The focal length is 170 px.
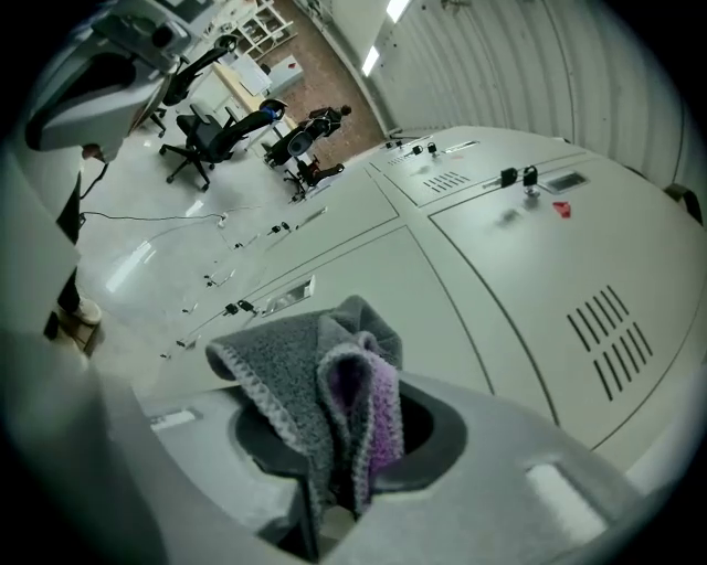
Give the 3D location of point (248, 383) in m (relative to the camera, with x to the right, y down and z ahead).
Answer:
(-0.038, 0.036, 0.049)

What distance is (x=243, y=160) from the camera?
190.4 cm

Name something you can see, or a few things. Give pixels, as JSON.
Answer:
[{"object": "cloth", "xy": [302, 381]}]

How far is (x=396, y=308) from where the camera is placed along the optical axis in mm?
146

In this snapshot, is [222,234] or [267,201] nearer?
[222,234]

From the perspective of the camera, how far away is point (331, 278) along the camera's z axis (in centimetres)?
22.0

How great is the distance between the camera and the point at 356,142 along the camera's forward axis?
3.537 meters

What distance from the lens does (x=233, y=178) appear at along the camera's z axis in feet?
5.416

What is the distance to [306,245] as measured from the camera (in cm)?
33.7

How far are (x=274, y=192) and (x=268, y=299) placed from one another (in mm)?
2876

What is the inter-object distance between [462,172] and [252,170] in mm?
2960

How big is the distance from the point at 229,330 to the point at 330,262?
10.33 inches

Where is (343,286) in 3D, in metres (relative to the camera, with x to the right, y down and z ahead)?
(-0.014, 0.004, 0.199)

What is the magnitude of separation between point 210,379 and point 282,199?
300.1 cm

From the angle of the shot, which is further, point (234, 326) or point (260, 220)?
point (260, 220)

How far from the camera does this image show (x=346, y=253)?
0.242 meters

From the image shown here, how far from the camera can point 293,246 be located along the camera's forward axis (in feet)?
1.232

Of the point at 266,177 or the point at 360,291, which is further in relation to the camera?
the point at 266,177
